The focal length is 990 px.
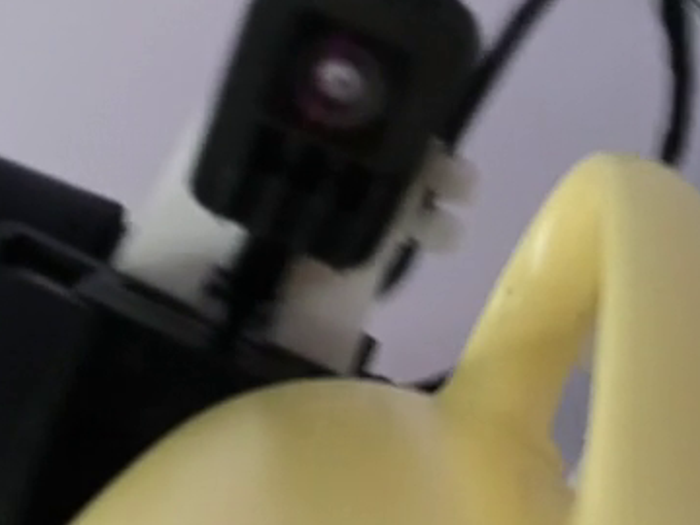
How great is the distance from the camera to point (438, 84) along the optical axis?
0.476 ft

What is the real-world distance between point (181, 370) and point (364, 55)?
0.059 metres

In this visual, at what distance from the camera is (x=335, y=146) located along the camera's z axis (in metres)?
0.152

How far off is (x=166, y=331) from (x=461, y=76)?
0.064 meters

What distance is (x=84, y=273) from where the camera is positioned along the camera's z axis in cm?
18.1

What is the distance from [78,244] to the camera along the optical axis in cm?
24.8

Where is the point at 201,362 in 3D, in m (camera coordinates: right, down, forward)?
(-0.024, 0.017, 0.162)

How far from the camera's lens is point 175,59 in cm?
66.1

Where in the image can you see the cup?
(426,522)

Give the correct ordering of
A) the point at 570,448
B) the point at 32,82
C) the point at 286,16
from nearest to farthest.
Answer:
the point at 286,16
the point at 32,82
the point at 570,448

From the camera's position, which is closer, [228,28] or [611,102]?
[228,28]

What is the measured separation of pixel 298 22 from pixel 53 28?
0.546 m

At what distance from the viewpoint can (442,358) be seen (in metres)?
0.710

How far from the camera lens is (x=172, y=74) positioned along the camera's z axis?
66.1 centimetres

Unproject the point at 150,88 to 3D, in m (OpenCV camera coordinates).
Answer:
(-0.135, -0.118, 0.657)

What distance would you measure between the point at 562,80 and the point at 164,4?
11.88 inches

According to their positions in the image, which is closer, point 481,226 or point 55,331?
point 55,331

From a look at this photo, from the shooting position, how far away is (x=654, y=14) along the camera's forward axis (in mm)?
757
